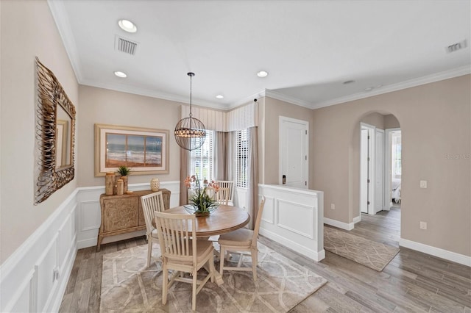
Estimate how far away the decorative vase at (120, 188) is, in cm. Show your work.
Endpoints: (119, 179), (120, 195)
Physical size ≈ 28.0 cm
Size in the image = √((120 − 119)² + (195 − 179)²) = 16 px
Focal length ≈ 190 px
Depth = focal length × physical size / size in the image = 190 × 28.0 / 16 = 332.5 cm
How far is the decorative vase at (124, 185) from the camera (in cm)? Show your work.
Endpoints: (123, 175), (123, 193)
Physical size ≈ 31.9 cm
Size in the image = 193 − 175 = 18 px
Depth = focal length × physical size / size in the image = 190 × 31.9 / 18 = 336.7 cm
